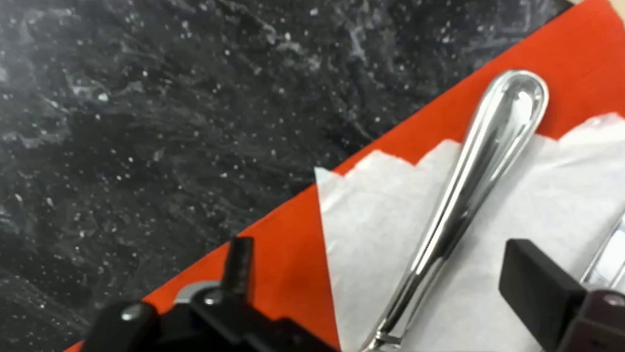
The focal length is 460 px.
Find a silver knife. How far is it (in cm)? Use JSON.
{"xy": [457, 203], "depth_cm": 16.6}
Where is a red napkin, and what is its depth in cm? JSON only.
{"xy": [292, 257], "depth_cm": 17.3}
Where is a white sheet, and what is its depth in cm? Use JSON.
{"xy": [366, 232], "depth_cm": 17.0}
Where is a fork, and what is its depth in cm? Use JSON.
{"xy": [620, 241], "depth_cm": 16.8}
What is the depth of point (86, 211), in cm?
17.2
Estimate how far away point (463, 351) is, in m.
0.18
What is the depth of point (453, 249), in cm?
17.0
